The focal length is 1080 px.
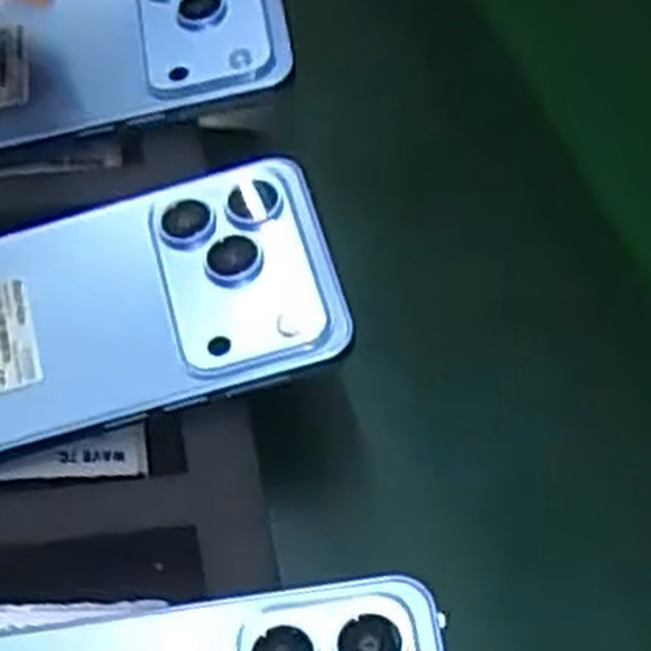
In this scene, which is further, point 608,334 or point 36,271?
point 608,334

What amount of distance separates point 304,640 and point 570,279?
18.7 centimetres

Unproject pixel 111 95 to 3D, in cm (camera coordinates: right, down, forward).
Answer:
(-7.0, -7.3, 35.8)

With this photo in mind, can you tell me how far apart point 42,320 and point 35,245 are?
0.029 m

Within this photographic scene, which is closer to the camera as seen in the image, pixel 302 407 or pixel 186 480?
pixel 186 480

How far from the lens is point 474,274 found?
0.380 metres

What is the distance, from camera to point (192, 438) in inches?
11.53

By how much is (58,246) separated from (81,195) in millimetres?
28

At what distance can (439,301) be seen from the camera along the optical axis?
37.1 cm

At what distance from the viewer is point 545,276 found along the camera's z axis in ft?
1.255

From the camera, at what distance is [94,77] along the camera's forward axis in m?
0.364

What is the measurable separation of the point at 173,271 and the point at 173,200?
26mm

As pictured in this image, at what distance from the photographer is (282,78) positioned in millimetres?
357

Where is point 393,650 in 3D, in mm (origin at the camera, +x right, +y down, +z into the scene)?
(16, 75, 243)

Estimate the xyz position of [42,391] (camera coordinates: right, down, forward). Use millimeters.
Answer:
(-79, 18, 296)

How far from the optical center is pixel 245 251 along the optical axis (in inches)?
12.45

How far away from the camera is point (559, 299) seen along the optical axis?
0.379m

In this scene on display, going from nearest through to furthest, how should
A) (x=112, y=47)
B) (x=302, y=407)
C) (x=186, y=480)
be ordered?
(x=186, y=480) < (x=302, y=407) < (x=112, y=47)

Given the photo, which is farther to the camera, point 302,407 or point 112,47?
point 112,47

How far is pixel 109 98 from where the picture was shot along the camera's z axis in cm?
35.8

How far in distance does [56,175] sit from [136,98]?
0.115 ft

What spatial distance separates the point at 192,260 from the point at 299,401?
0.051 metres

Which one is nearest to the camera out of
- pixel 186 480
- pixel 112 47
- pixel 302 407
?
pixel 186 480
